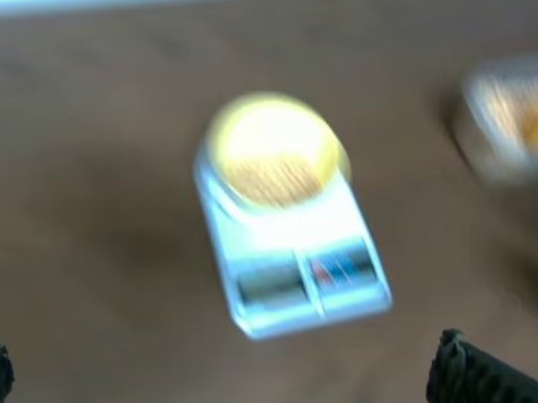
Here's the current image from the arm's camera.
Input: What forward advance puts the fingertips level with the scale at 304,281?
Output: 284 mm.
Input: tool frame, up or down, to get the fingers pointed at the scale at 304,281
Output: Down.
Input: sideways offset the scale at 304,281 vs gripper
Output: 77 mm right.
